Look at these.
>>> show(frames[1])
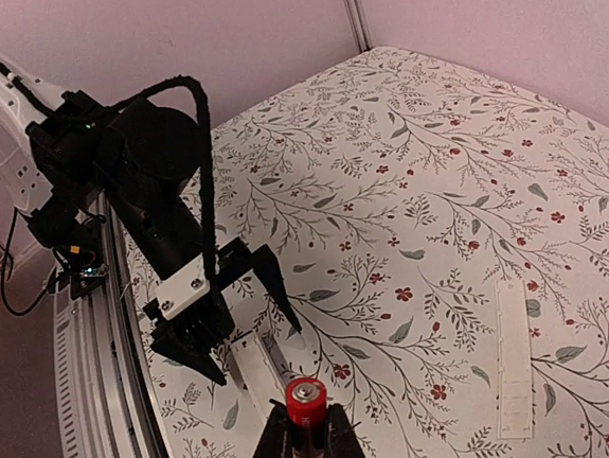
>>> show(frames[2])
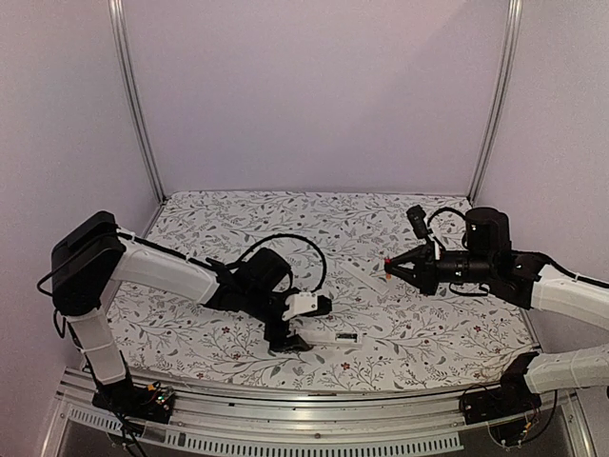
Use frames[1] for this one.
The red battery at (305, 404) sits 7.9 centimeters from the camera.
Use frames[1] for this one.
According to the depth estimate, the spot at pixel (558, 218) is 33.2 centimeters from the camera.
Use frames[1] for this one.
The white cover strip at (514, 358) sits 25.7 centimeters from the camera.
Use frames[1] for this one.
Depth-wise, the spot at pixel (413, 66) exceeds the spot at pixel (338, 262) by 28.2 centimeters.
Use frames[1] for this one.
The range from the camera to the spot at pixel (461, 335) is 29.1 centimeters.
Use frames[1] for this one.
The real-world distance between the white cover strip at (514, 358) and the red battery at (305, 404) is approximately 26.0 centimeters.
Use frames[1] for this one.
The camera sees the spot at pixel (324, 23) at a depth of 77.9 centimeters.
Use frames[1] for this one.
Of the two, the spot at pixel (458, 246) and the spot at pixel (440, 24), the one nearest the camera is the spot at pixel (458, 246).
